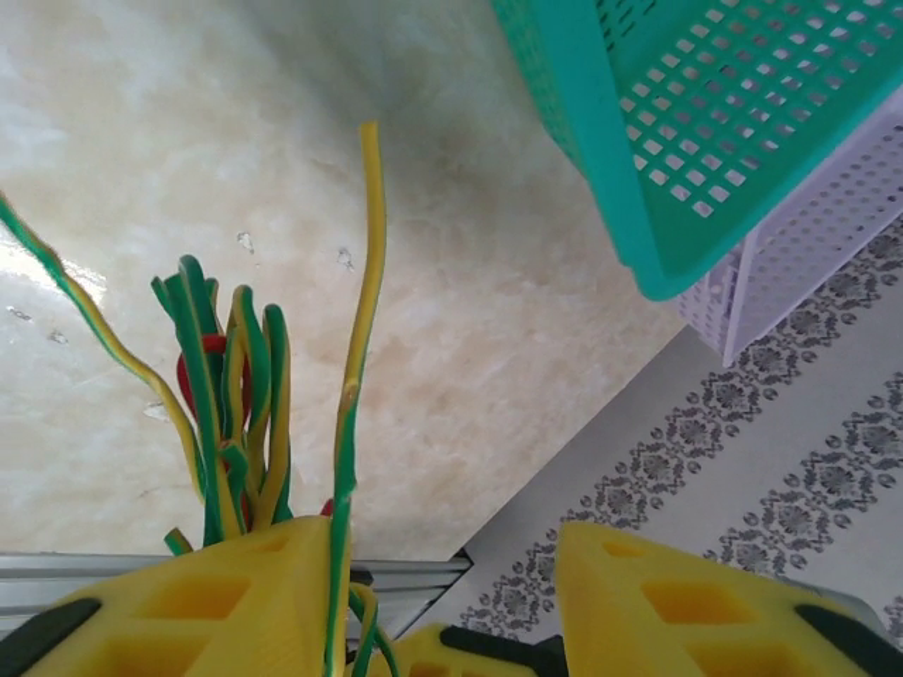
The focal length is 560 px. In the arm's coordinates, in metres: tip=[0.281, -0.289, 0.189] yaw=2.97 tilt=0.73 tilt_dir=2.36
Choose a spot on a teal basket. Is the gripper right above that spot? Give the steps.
Teal basket: at (694, 109)
Where the gripper would land: (145, 133)
Error right in the image ≈ 0.240 m
Error up in the image ≈ -0.037 m (measured parallel to the ground, though from here the point appears above the landing spot)
Image right, in the arm's axes = (cos(yaw), sin(yaw)) = (cos(2.97), sin(2.97)) = (-0.985, 0.171)
Image up, in the arm's axes = (-sin(yaw), cos(yaw)) = (-0.171, -0.985)
Move = error right × image right + error up × image up = 0.240 × (-0.985, 0.171) + (-0.037) × (-0.171, -0.985) = (-0.230, 0.077) m
Goal = tip + move = (0.281, -0.289) + (-0.230, 0.077) = (0.051, -0.212) m
Distance to move = √((-0.230)² + 0.077²) = 0.243 m
Lined up (within 0.02 m)? 0.243 ≥ 0.02, so no
